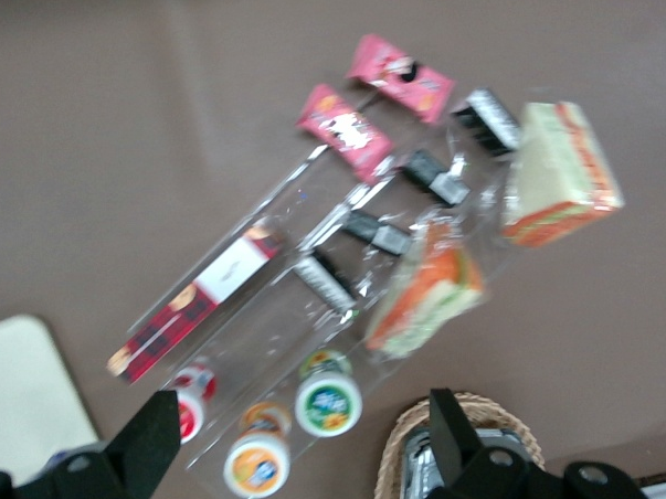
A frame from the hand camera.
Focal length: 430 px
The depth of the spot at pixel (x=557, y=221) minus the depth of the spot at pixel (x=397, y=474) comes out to -217 mm.
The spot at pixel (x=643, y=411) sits 636 mm from the camera.
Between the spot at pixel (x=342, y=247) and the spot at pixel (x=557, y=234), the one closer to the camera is the spot at pixel (x=557, y=234).
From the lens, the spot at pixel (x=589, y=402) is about 631 mm away.
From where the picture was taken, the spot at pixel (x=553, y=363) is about 623 mm away.
